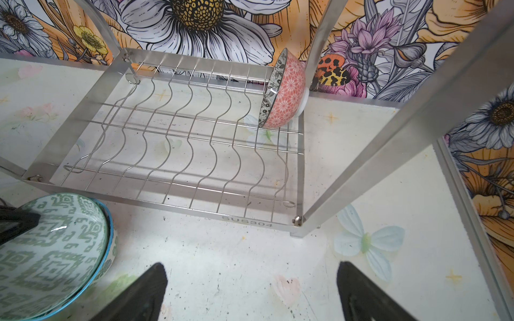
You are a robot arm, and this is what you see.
the 3d offset from hand to the pink bowl at (286, 85) in hand frame
(in inches) Use signs: + is right and down and forward. (2.0, -2.9, 8.1)
Should the end effector go left or right so it's aligned with the dish rack at (181, 153)? left
Can you confirm the leaf-patterned bowl at (50, 260) lies to the right of the end effector? No.
How far forward of the tool tip is the leaf-patterned bowl at (50, 260), along the tool axis, in inches? 3.7
if the hand moves 5 inches straight ahead, does it still fall short of the dish rack at (181, 153) Yes.
